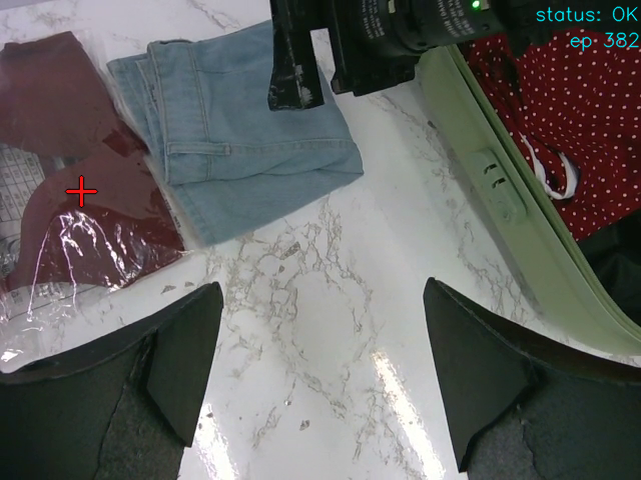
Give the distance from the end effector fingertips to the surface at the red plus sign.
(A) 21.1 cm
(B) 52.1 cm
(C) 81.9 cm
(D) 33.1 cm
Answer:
(D) 33.1 cm
